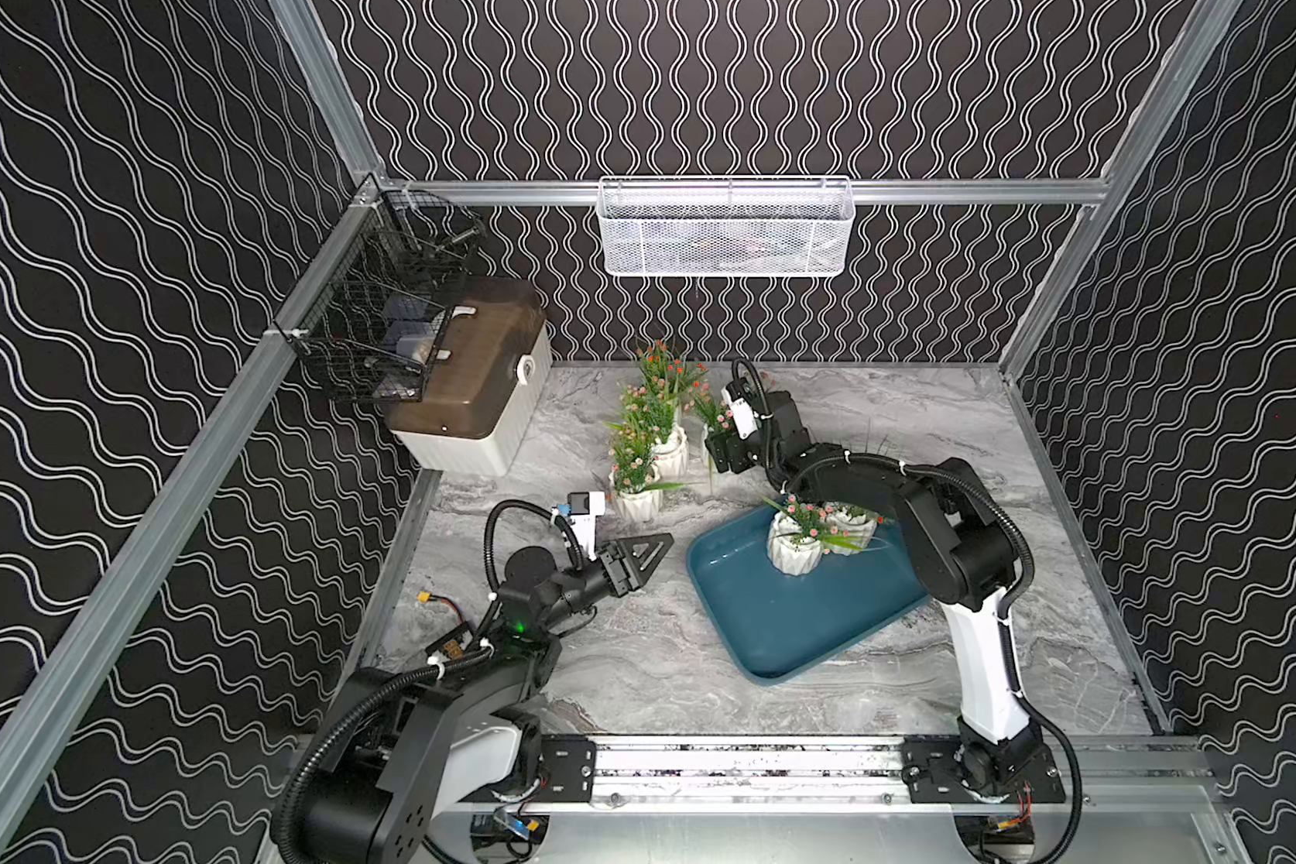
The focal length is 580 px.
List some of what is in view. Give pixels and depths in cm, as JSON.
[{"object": "brown storage box lid", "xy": [501, 318], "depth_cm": 101.1}]
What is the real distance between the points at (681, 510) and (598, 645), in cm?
25.8
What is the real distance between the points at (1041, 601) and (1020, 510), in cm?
16.6
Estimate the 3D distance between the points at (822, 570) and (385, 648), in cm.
67.8
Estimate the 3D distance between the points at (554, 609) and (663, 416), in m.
0.396
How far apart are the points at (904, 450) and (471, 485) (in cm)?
80.0
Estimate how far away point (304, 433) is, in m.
0.788
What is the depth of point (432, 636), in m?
0.872
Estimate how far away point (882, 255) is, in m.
1.072
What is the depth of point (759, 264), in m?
0.919
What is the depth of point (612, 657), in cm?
85.4
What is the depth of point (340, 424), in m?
0.864
